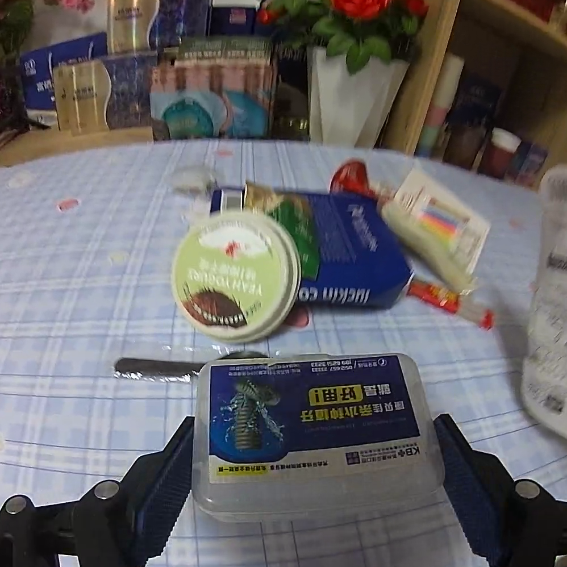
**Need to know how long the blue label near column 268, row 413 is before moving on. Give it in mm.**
~65 mm

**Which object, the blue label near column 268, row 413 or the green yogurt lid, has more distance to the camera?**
the green yogurt lid

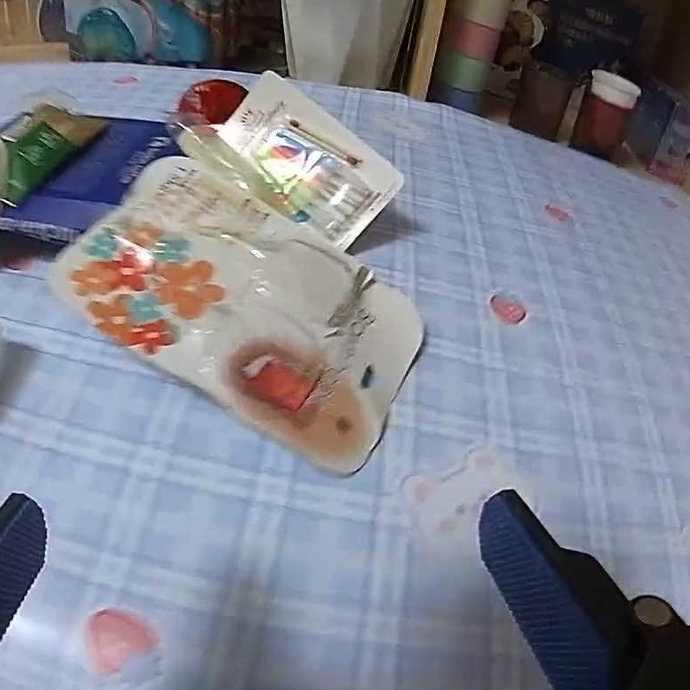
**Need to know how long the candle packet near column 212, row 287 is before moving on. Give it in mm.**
~167 mm

